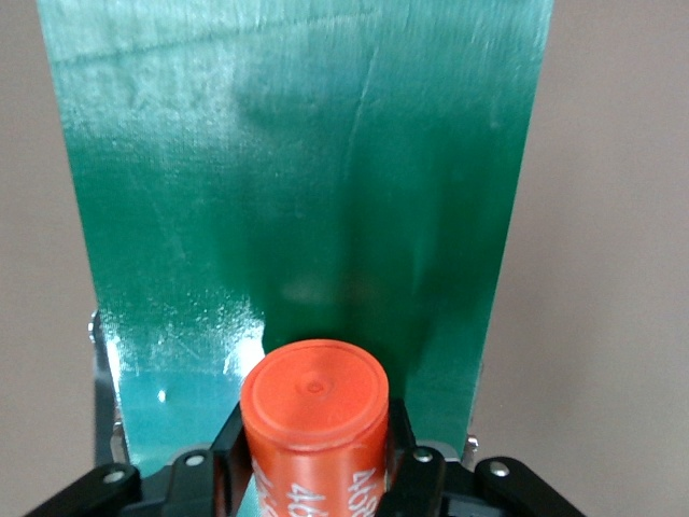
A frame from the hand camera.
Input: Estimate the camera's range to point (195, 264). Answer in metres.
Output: The depth of point (195, 264) is 0.151 metres.
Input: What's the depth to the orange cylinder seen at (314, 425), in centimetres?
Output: The orange cylinder seen at (314, 425) has a depth from the camera of 11.3 centimetres.
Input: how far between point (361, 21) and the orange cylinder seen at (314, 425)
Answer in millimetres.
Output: The direct distance between point (361, 21) and the orange cylinder seen at (314, 425) works out to 116 millimetres.
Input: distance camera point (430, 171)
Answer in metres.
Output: Looking through the camera, point (430, 171) is about 0.135 metres away.
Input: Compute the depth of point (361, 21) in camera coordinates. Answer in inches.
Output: Point (361, 21) is at a depth of 4.8 inches.
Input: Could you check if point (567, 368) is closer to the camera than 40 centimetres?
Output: yes
